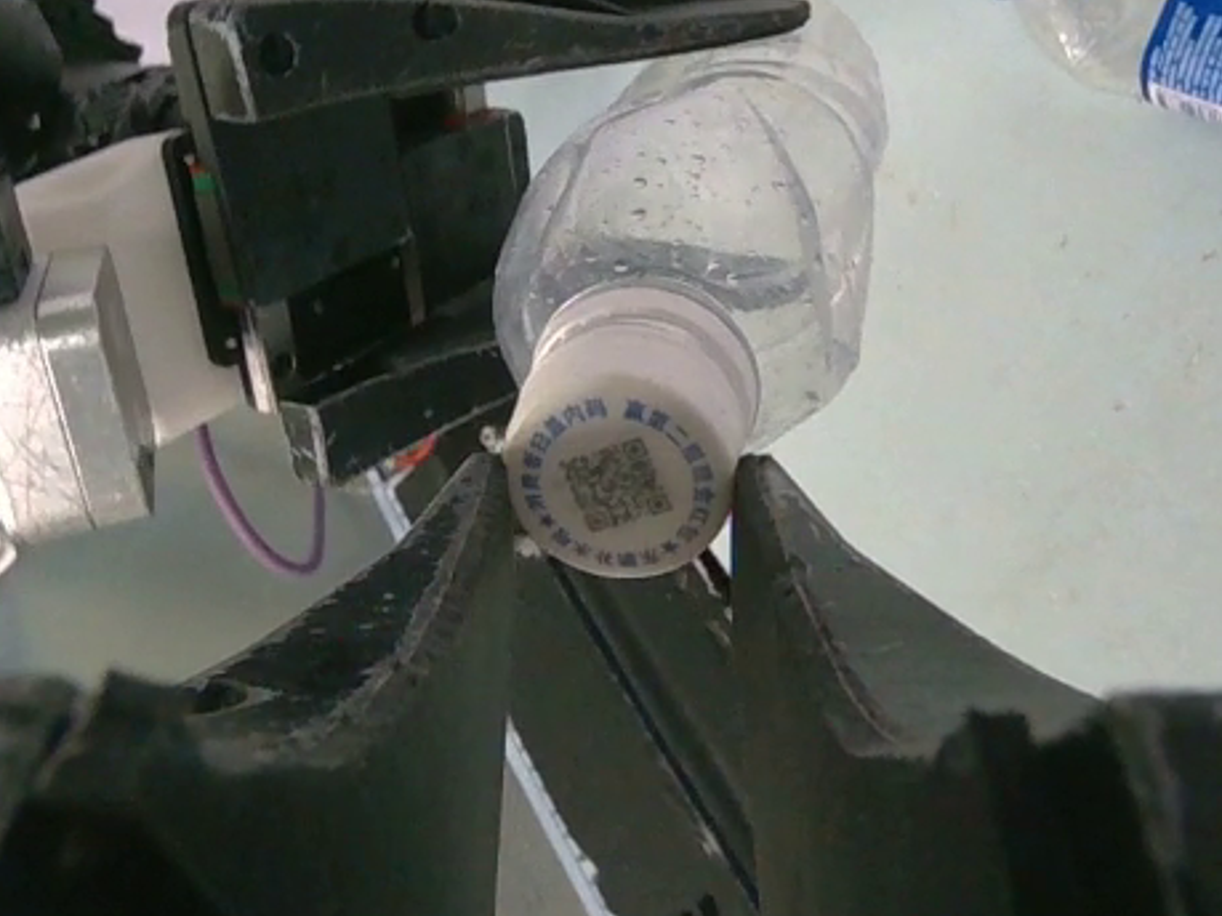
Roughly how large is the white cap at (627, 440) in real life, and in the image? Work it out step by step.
Real span ≈ 3.7 cm
Opposite edges: (590, 570), (670, 291)
Span in pixels = √((670 − 590)² + (570 − 291)²) = 290 px
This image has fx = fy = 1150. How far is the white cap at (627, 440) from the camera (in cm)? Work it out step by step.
Distance = focal length × real span / span in pixels = 1150 × 3.7 / 290 = 14.7 cm
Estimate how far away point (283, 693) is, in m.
0.075
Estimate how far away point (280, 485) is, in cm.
65.7
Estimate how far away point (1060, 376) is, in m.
0.426
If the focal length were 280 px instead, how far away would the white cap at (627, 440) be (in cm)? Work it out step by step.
Distance = focal length × real span / span in pixels = 280 × 3.7 / 290 = 3.6 cm
